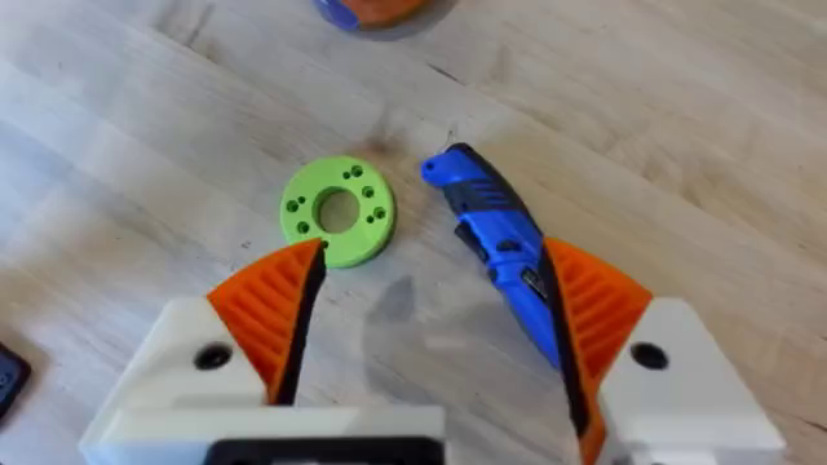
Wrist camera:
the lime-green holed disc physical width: 9 centimeters
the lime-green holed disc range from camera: 37 centimeters
